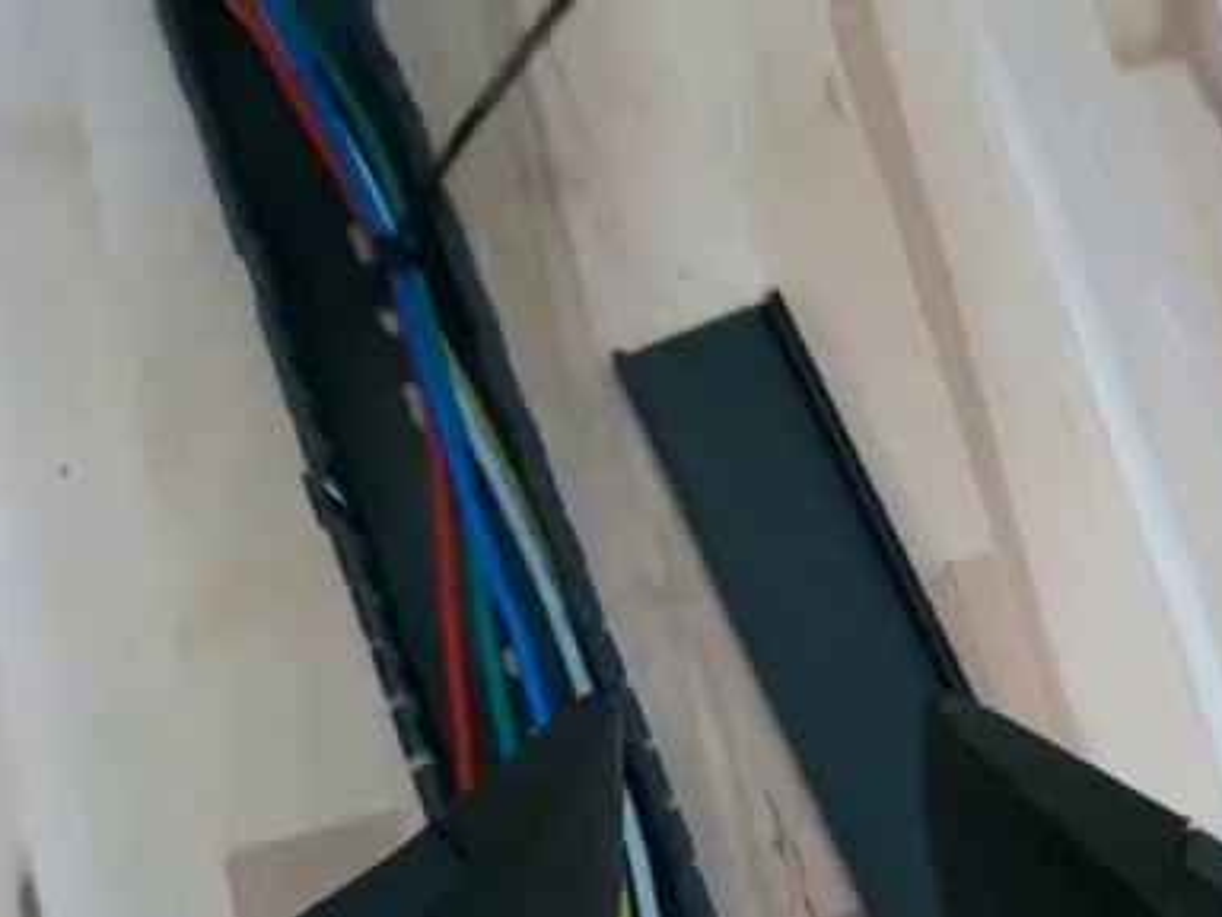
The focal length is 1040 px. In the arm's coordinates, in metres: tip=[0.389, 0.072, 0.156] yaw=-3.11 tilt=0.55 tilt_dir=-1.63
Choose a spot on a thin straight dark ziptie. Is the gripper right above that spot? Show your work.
Thin straight dark ziptie: at (517, 65)
Going straight down, the gripper lands at: (699, 759)
Error right in the image ≈ -0.055 m
Error up in the image ≈ 0.203 m
Image right, in the arm's axes = (cos(yaw), sin(yaw)) = (cos(-3.11), sin(-3.11)) = (-1.000, -0.032)
Image up, in the arm's axes = (-sin(yaw), cos(yaw)) = (0.032, -1.000)
Move = error right · image right + error up · image up = -0.055 · (-1.000, -0.032) + 0.203 · (0.032, -1.000) = (0.061, -0.201) m
Goal = tip + move = (0.389, 0.072) + (0.061, -0.201) = (0.450, -0.129) m
Distance to move = √(0.061² + (-0.201)²) = 0.210 m
Lined up (within 0.02 m)? 0.210 ≥ 0.02, so no
